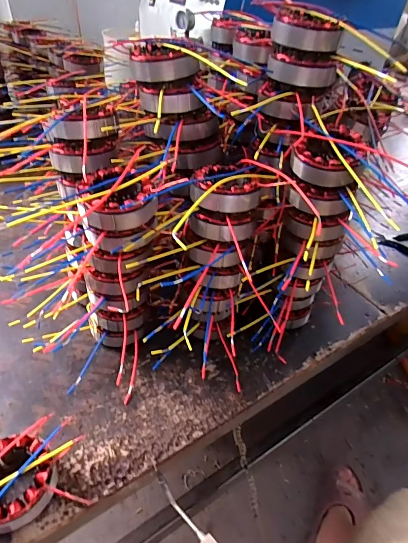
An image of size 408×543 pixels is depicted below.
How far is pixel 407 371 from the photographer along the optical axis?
113.6 centimetres

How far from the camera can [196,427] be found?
45.9 centimetres

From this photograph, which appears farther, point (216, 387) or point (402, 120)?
point (402, 120)

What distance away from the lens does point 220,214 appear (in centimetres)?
42.3

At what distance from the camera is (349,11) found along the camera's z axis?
934 millimetres

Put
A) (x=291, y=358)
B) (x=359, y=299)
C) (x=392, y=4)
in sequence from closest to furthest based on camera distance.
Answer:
1. (x=291, y=358)
2. (x=359, y=299)
3. (x=392, y=4)

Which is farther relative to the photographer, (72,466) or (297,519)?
(297,519)

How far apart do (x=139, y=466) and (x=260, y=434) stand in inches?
21.74

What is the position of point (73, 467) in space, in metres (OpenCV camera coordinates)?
(-0.151, 0.228, 0.411)

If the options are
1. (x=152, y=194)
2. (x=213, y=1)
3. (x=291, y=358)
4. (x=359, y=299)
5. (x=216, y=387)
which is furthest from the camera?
(x=213, y=1)

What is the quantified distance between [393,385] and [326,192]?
3.040ft

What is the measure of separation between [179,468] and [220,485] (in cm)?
17.9

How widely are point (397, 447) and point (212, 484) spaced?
568 mm

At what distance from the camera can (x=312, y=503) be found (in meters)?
0.880

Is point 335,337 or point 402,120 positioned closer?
point 335,337

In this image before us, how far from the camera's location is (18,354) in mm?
516

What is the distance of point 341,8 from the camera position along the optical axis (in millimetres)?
934

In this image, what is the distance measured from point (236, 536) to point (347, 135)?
2.906 ft

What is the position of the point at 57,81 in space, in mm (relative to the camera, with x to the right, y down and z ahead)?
(-267, -348, 646)

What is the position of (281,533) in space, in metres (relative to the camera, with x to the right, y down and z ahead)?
(0.182, 0.619, 0.835)

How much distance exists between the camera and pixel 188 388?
499mm

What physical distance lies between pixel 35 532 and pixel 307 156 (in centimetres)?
50.1

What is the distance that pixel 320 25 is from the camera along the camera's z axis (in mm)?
415
